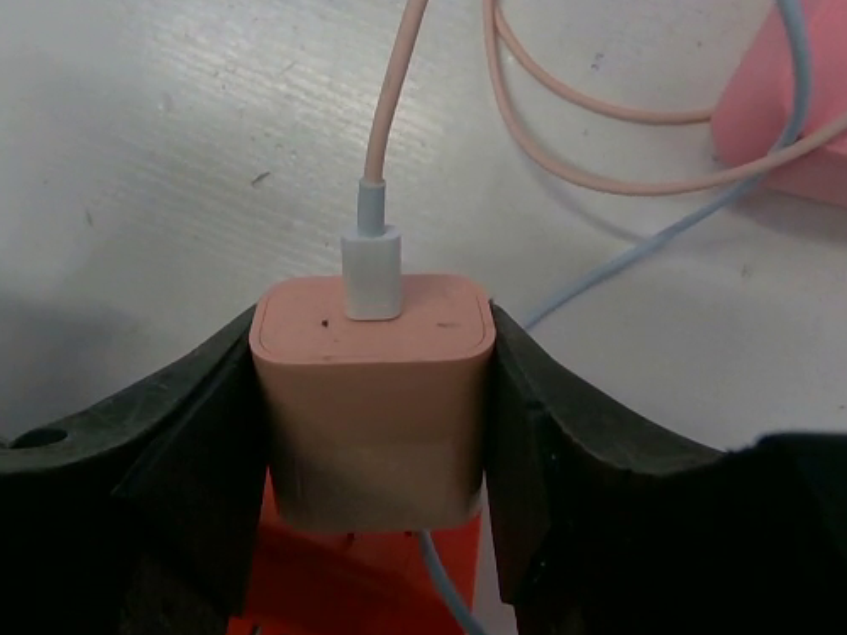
Toward the orange-red socket block seen at (356, 586), does the pink charger plug need to move up or down in the image? Answer: down
Would the pink charger plug turn out too wide for fingers spreading to 21 mm? True or false? Answer: true
